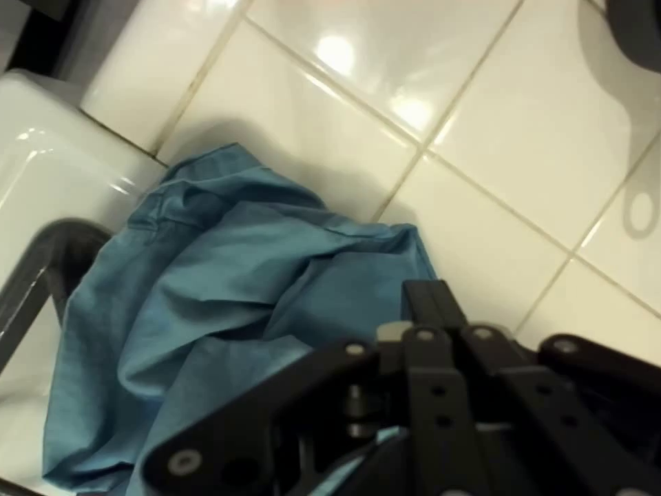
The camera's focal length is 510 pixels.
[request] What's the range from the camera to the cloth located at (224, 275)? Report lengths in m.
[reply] 0.215
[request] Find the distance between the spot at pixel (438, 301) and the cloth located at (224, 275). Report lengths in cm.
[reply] 10.1
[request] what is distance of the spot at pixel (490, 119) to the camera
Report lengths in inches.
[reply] 10.8
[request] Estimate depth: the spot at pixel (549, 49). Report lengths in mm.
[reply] 269
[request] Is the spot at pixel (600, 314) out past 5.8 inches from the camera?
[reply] Yes.
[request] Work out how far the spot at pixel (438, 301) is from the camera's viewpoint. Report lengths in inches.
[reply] 5.9
